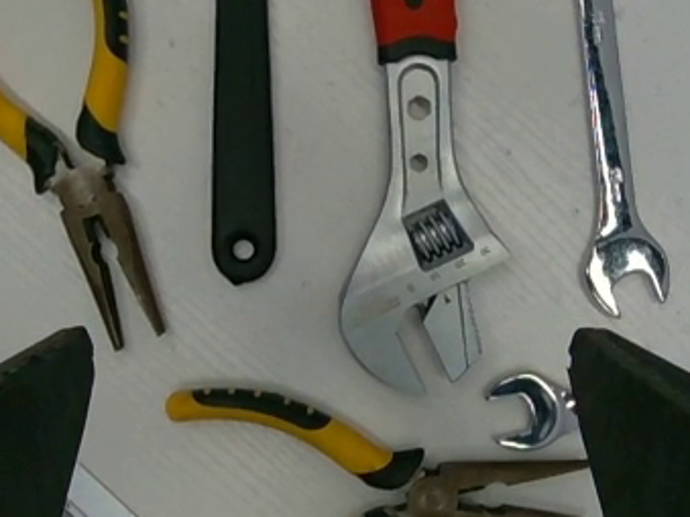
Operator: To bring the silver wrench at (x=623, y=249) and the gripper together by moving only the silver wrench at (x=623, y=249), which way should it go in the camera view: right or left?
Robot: left
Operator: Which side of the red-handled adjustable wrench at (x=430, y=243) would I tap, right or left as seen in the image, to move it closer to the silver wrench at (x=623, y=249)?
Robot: left
